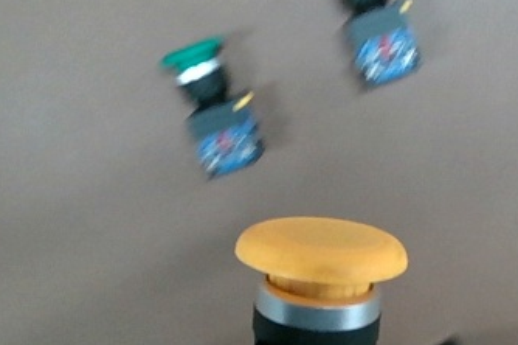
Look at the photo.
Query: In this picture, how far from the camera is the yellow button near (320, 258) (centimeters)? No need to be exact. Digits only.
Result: 14
